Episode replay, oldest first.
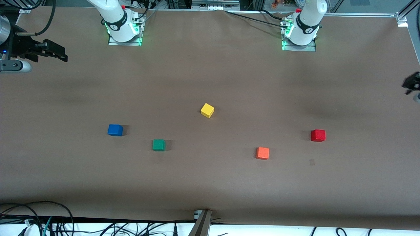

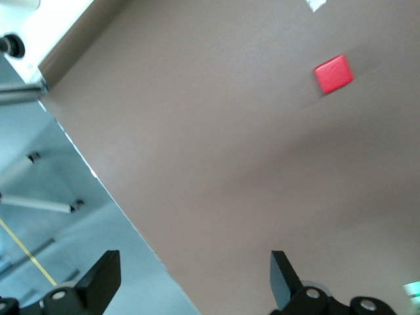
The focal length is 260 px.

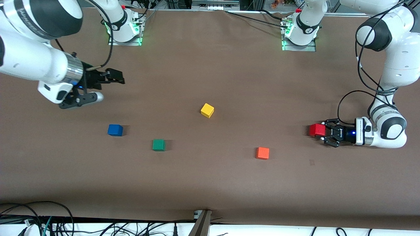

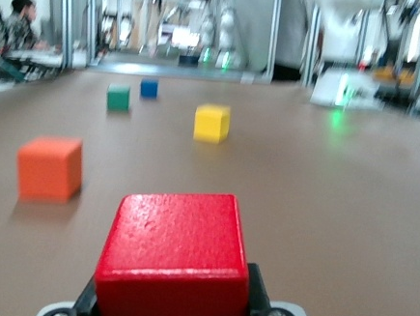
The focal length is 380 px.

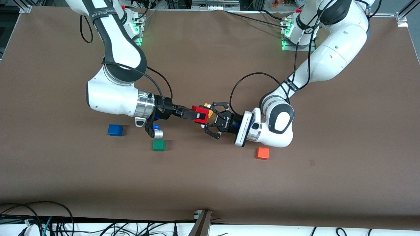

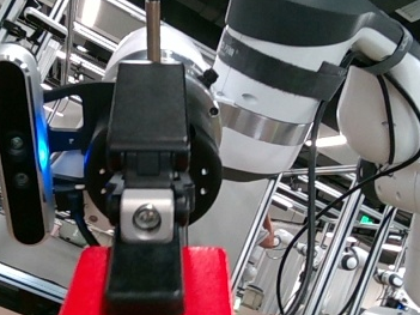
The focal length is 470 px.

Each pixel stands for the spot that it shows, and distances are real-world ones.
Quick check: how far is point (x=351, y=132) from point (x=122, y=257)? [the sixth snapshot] approximately 58.0 centimeters
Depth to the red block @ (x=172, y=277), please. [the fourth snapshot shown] approximately 11.9 centimeters
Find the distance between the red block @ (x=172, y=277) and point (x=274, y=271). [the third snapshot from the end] approximately 18.5 centimeters
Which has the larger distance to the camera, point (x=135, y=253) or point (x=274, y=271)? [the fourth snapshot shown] point (x=274, y=271)
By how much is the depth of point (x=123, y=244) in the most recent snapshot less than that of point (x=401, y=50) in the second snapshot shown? 30.0 centimeters
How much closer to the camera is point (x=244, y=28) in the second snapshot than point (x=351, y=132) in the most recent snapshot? 17.4 centimeters
